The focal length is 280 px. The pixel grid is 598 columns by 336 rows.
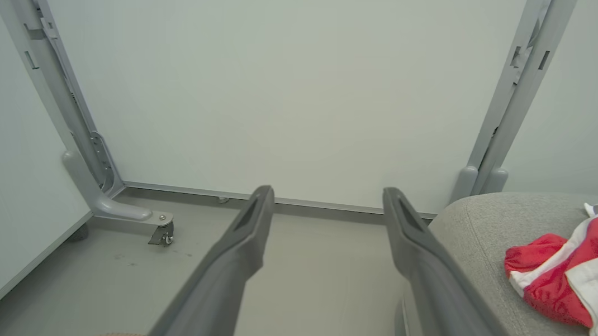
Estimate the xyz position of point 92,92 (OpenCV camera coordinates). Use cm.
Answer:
(-51.0, -18.8, 70.0)

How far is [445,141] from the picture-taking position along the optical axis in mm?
599

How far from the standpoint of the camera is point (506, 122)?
0.555 m

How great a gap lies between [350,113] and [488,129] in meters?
0.304

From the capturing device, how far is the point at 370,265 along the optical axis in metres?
0.670

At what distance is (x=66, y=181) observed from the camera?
25.87 inches

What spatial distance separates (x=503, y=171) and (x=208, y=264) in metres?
0.727

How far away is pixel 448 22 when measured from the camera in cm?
48.3

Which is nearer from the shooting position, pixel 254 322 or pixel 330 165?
pixel 254 322

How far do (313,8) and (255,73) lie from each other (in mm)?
177

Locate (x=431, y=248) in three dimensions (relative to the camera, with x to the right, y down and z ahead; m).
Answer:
(0.038, 0.023, 0.075)

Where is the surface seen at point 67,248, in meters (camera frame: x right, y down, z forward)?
(-0.610, 0.214, 0.741)

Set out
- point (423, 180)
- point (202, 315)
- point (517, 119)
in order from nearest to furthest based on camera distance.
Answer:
1. point (202, 315)
2. point (517, 119)
3. point (423, 180)

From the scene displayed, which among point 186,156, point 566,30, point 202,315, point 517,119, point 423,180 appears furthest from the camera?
point 186,156

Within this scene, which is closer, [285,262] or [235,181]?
[285,262]

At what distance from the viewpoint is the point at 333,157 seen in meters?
0.675

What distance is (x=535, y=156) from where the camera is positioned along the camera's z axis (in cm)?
57.4

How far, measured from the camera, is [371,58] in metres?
0.541

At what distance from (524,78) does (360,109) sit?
1.075 ft

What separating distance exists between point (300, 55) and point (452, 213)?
412 mm

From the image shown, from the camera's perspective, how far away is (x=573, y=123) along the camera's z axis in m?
0.520

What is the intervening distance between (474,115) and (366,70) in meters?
0.252

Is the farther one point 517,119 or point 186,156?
point 186,156
